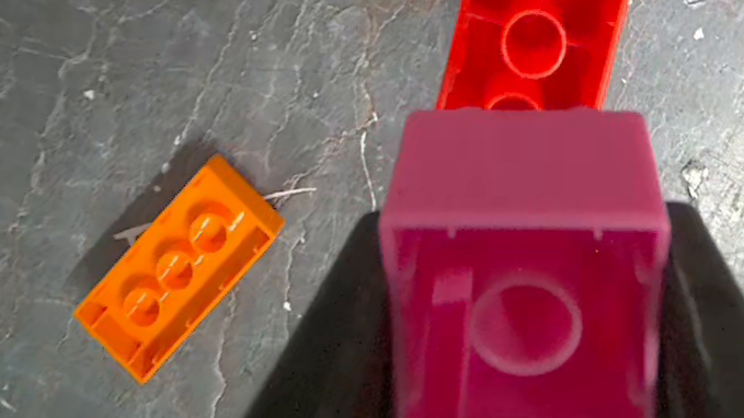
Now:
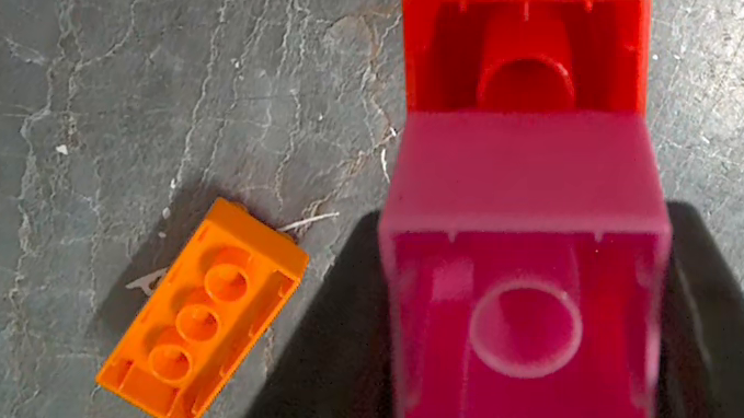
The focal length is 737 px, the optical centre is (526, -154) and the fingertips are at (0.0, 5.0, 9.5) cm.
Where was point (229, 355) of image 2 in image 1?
[198, 307]
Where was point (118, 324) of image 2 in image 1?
[99, 271]
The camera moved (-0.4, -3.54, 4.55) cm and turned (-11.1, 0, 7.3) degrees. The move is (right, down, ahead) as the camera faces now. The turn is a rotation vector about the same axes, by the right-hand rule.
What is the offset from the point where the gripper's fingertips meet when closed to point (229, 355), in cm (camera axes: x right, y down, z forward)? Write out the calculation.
In image 1: (198, 307)
Lens distortion: small
Without the rotation = (198, 307) rotated by (11.1, 0, -7.3) degrees = (276, 161)
Disparity in y = 161 - 355 = -194 px
Pixels from centre = 161 - (-154) = 315 px
Depth = (focal length * move down - pixels from centre * move ahead) / disparity = (737 * (-3.54) - 315 * 4.55) / (-194) = (-2608.98 - 1433.25) / (-194) = -4042.23 / (-194) = 20.8 cm
Right of the camera ≈ -8.4 cm
Down from the camera ≈ 13.5 cm
From the fingertips = (right, down, depth) - fingertips = (-8.4, 13.5, 20.8) - (0.0, 5.0, 9.5) = (-8.4, 8.5, 11.3) cm
Between the fingers? no
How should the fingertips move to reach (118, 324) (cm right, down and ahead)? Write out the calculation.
In image 1: (99, 271)
Lens distortion: small
Without the rotation = (99, 271) rotated by (11.1, 0, -7.3) degrees = (181, 143)
Disparity in y = 143 - 324 = -181 px
Pixels from centre = 143 - (-154) = 297 px
Depth = (focal length * move down - pixels from centre * move ahead) / disparity = (737 * (-3.54) - 297 * 4.55) / (-181) = (-2608.98 - 1351.35) / (-181) = -3960.33 / (-181) = 21.9 cm
Right of the camera ≈ -12.1 cm
Down from the camera ≈ 13.4 cm
From the fingertips = (right, down, depth) - fingertips = (-12.1, 13.4, 21.9) - (0.0, 5.0, 9.5) = (-12.1, 8.4, 12.4) cm
Between the fingers? no
